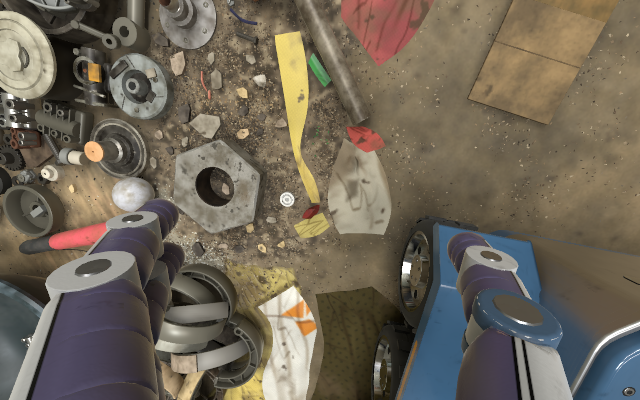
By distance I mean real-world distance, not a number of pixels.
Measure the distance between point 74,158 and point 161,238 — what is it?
518 millimetres

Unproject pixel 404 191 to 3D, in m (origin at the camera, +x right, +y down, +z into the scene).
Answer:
(0.144, -0.014, 0.430)

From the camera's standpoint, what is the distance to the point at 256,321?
52.7 cm

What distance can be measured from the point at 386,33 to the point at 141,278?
0.427 metres

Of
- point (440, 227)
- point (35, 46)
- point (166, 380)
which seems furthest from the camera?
point (166, 380)

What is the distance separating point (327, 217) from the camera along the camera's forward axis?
455 millimetres

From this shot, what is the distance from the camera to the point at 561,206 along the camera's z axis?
41.0cm

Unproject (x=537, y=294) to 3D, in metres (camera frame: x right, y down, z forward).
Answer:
(0.217, 0.094, 0.252)

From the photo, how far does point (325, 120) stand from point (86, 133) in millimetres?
423

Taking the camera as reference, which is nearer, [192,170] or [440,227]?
[440,227]

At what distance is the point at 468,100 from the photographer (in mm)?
385

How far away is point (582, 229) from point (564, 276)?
256 millimetres

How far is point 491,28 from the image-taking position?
14.17 inches

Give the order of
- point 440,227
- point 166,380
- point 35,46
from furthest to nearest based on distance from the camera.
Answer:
point 166,380
point 35,46
point 440,227

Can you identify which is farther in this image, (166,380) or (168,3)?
(166,380)

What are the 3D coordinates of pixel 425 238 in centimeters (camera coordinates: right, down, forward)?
(14.7, 5.4, 35.1)

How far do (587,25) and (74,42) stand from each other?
76.7 cm

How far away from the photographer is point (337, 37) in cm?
38.2

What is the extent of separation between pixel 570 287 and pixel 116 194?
61.1 cm

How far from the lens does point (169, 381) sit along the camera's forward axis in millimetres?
458

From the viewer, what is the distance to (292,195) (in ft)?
1.453

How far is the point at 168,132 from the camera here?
17.54 inches

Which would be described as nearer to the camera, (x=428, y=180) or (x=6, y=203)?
(x=428, y=180)
